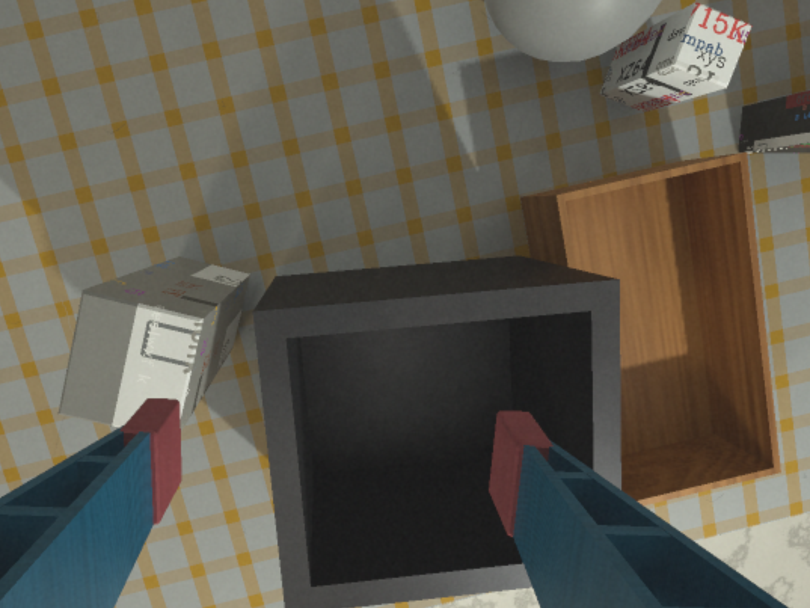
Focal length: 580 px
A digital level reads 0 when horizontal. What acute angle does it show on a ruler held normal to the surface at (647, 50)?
roughly 0°

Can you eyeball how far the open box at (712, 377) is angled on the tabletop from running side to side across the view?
roughly 78°

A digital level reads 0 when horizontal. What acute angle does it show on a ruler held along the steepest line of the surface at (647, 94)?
roughly 90°

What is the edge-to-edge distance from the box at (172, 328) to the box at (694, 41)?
roughly 17.1 cm

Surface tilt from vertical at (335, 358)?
roughly 90°

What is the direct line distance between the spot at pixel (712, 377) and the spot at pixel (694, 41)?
roughly 15.1 cm

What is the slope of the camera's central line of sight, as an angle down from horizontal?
roughly 77°

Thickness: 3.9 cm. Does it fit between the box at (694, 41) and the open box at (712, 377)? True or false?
false

